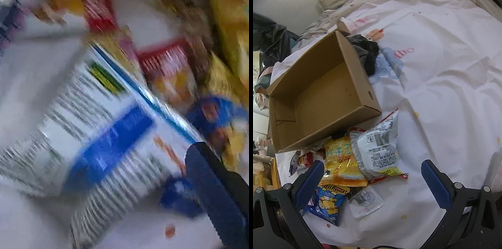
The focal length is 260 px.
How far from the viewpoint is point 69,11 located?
0.514 ft

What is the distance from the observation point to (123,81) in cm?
12.7

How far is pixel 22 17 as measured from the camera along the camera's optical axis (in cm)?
14.1

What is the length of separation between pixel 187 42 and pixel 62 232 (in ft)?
0.560

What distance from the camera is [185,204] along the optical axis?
6.98 inches

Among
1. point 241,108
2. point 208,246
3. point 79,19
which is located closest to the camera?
point 79,19

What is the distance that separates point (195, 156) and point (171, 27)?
130 mm

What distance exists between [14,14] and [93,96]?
0.067 m

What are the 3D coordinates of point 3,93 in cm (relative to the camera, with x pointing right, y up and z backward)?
(-8.1, 1.9, -16.2)

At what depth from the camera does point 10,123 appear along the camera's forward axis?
0.166m

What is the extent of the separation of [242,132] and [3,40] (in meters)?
0.176

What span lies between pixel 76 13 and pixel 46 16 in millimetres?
20

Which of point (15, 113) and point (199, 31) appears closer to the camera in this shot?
point (15, 113)

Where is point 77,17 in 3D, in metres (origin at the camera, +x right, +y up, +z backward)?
(-0.030, 0.069, -0.160)

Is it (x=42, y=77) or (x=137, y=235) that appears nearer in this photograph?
(x=42, y=77)

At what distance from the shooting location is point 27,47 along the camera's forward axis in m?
0.163

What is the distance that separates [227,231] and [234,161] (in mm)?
111

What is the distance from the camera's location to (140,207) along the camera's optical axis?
0.646ft

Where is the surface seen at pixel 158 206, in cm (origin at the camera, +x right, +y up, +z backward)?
(2.8, -6.5, -20.0)

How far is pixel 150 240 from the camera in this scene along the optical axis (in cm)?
20.0

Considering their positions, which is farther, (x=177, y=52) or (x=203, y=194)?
(x=177, y=52)

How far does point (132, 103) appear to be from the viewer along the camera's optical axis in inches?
4.98

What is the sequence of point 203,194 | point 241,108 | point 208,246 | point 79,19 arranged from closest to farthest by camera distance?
point 203,194, point 79,19, point 241,108, point 208,246
